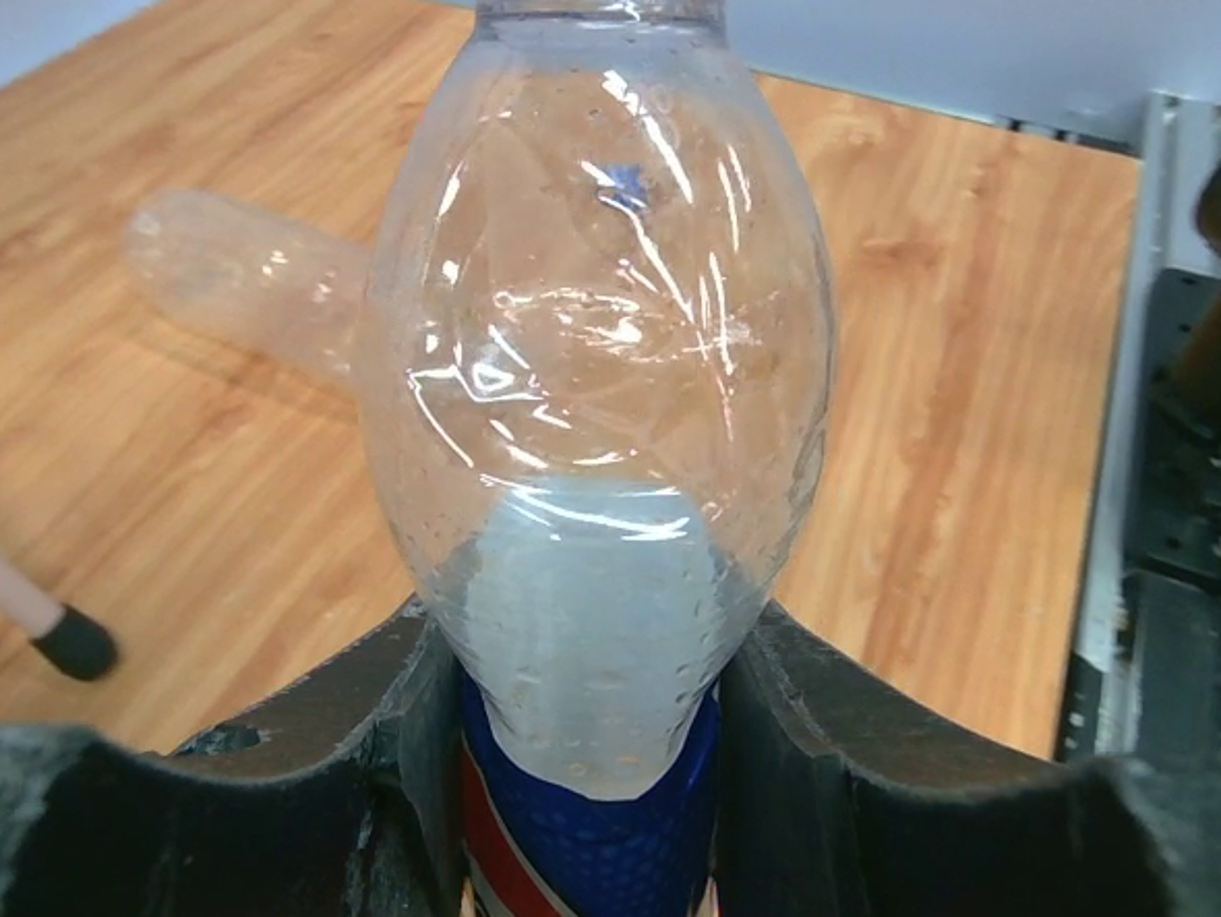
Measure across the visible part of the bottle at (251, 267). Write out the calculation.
Physical size ~ 6.1 cm
Opposite edges: (225, 340), (271, 214)
Apparent size = sqrt((271 - 225)**2 + (340 - 214)**2) = 134 px
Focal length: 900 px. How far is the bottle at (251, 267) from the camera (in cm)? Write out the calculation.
Distance from the camera = focal length * physical size / apparent size = 900 * 6.1 / 134 = 41.0 cm
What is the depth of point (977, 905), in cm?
5.0
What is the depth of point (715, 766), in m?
0.104
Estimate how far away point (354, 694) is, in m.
0.087
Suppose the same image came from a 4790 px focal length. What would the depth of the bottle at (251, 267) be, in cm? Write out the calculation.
Distance from the camera = focal length * physical size / apparent size = 4790 * 6.1 / 134 = 218.1 cm
